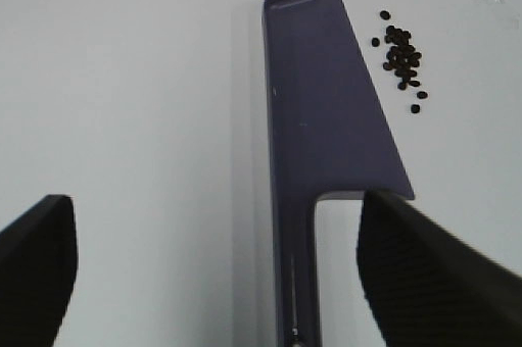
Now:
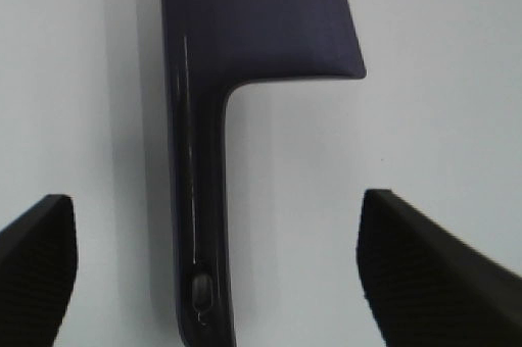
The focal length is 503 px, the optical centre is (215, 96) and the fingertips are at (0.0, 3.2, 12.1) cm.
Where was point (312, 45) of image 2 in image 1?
[372, 171]
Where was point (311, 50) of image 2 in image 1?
[371, 174]
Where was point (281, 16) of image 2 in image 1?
[350, 156]
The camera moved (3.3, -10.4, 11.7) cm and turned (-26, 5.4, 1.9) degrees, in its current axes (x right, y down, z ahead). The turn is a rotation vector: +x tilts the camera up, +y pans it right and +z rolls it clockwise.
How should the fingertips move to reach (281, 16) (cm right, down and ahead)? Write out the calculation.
Same point in image 1: (350, 156)
Lens distortion: small
With the camera's turn undone = (350, 156) rotated by (26, -5.4, -1.9) degrees = (303, -82)
Shift in y = -82 - 16 = -98 px
Pixels from centre = -82 - 96 = -178 px
Depth = (focal length * move down - pixels from centre * move ahead) / shift = (503 * (-10.4) - (-178) * 11.7) / (-98) = (-5231.2 - (-2082.6)) / (-98) = -3148.6 / (-98) = 32.1 cm
Right of the camera = (x - centre x) * depth / focal length = (281 - 215) * 32.1 / 503 = 4.2 cm
Down from the camera = (y - centre y) * depth / focal length = (16 - 96) * 32.1 / 503 = -5.1 cm
Offset = (right, down, depth) - fingertips = (4.2, -5.1, 32.1) - (0.0, 3.2, 12.1) = (4.2, -8.3, 20.0) cm
Is that point where the fingertips would close? no
